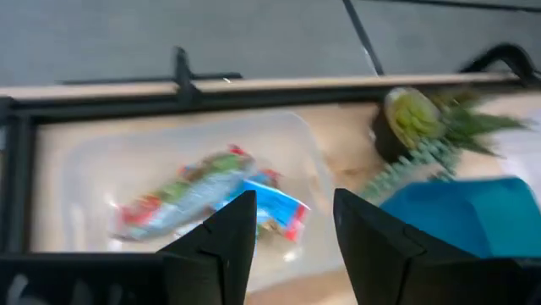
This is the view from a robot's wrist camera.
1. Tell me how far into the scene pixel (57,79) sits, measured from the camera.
about 115.8 cm
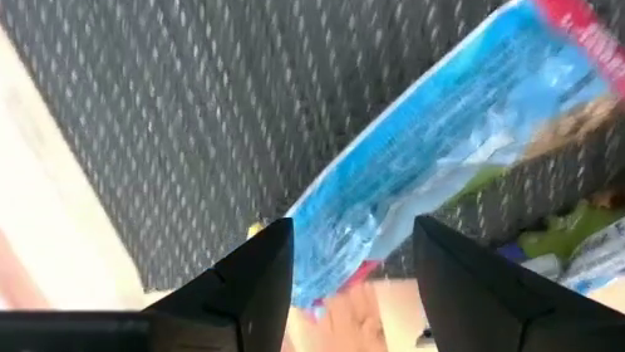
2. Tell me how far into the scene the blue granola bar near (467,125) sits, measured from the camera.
about 10.9 cm
